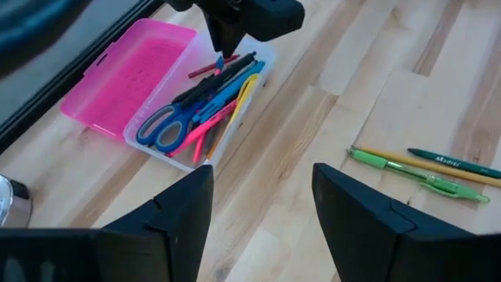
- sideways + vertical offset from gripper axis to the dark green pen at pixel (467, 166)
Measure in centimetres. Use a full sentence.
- To line the gripper up with the dark green pen at pixel (467, 166) in its own frame, it should move 23.7 cm to the right and 8.5 cm down.
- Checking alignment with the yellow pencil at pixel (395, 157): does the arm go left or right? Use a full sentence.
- With the gripper as reference, the yellow pencil at pixel (395, 157) sits to the right.
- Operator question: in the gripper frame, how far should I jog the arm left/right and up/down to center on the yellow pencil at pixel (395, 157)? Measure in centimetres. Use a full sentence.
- The alignment correction needed for the yellow pencil at pixel (395, 157) in the end effector's frame is 17.1 cm to the right and 8.5 cm down.
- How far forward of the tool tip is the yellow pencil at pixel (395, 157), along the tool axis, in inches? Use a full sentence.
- The fingertips would draw even with the yellow pencil at pixel (395, 157) after a forward move of 7.7 in.
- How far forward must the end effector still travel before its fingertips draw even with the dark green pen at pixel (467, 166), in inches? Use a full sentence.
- Only counting the approach direction, the dark green pen at pixel (467, 166) is forward of the fingertip plane by 6.8 in.
